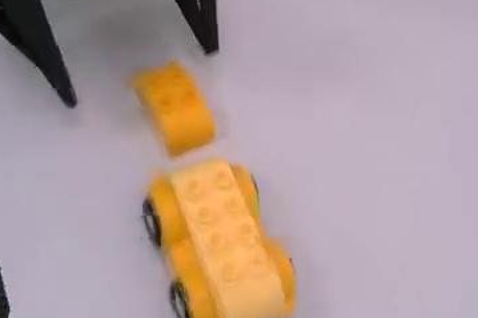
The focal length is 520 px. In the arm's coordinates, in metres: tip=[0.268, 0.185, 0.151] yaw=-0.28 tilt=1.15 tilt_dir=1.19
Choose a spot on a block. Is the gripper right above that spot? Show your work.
Block: pixel (176, 108)
Spot straight below the gripper: below the image
Error right in the image ≈ -0.013 m
Error up in the image ≈ 0.165 m
Image right, in the arm's axes = (cos(yaw), sin(yaw)) = (cos(-0.28), sin(-0.28)) = (0.961, -0.276)
Image up, in the arm's axes = (-sin(yaw), cos(yaw)) = (0.276, 0.961)
Move = error right × image right + error up × image up = -0.013 × (0.961, -0.276) + 0.165 × (0.276, 0.961) = (0.033, 0.162) m
Target = tip + move = (0.268, 0.185) + (0.033, 0.162) = (0.301, 0.347) m
Length of the move = √(0.033² + 0.162²) = 0.165 m
Lined up (within 0.02 m)? 0.165 ≥ 0.02, so no
